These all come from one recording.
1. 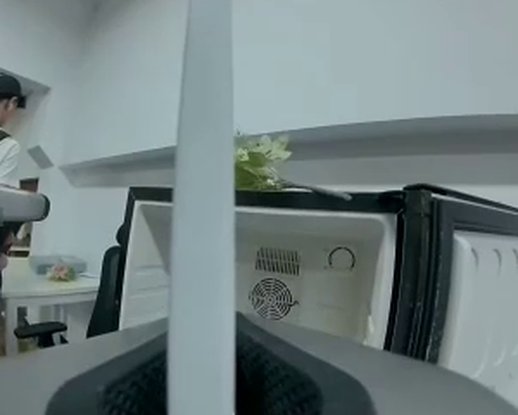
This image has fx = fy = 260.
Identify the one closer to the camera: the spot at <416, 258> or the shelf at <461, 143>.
the spot at <416, 258>
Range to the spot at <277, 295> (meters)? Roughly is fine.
0.50 meters
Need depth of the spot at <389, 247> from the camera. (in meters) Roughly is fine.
0.25 meters
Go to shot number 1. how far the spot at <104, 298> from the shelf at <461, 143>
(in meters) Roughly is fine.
1.48 meters
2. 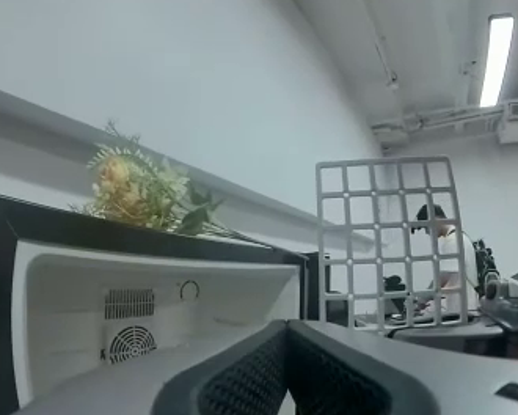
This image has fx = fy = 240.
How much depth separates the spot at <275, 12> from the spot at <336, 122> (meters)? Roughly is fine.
0.62 meters
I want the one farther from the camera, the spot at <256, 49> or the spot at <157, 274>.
the spot at <256, 49>
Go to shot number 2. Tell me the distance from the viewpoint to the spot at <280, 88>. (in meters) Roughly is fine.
1.22 meters
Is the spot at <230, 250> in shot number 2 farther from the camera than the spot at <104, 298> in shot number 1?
no
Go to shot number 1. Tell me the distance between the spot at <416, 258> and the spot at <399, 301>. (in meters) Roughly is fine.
0.04 meters
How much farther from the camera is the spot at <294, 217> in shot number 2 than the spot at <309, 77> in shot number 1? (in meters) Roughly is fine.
0.63 meters
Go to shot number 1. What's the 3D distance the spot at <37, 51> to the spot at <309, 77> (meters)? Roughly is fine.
2.07 meters
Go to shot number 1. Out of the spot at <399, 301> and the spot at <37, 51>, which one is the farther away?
the spot at <37, 51>
